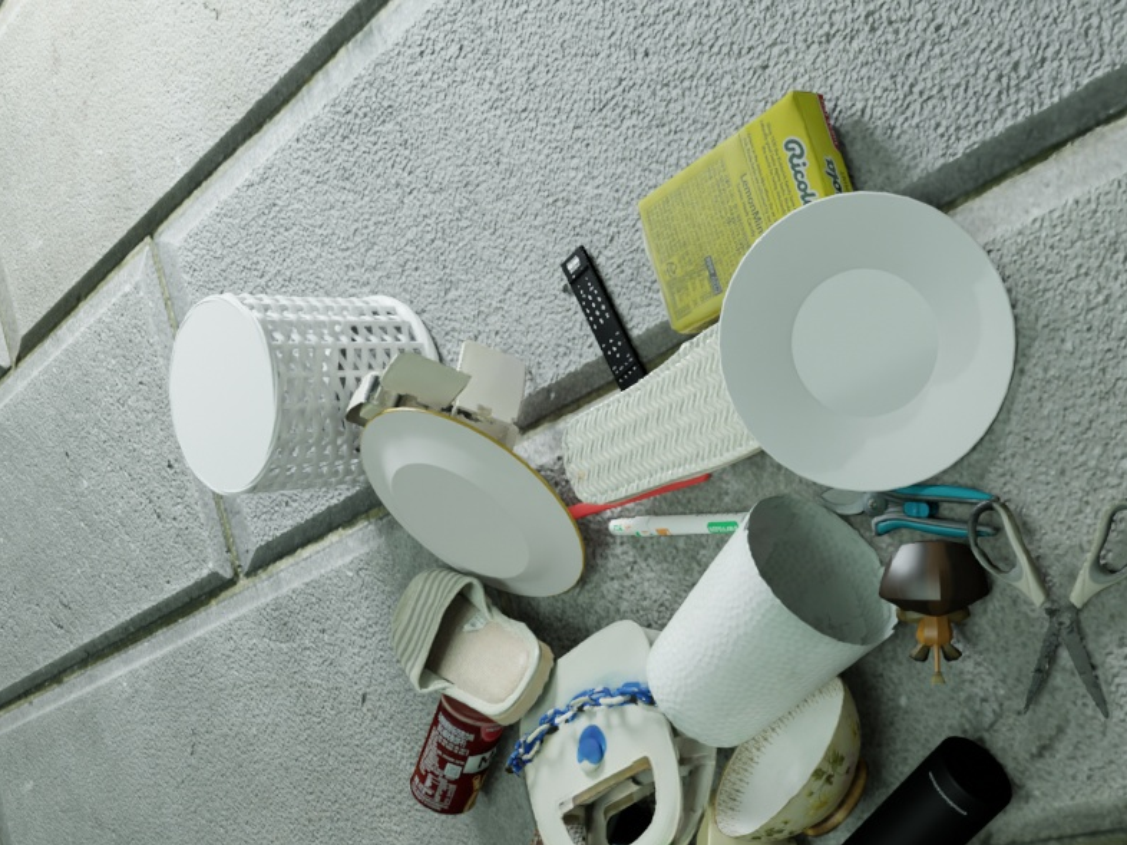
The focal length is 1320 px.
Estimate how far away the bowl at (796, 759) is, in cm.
98.4
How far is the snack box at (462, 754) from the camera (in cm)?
126.6
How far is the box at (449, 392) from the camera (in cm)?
114.7
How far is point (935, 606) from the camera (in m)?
0.89
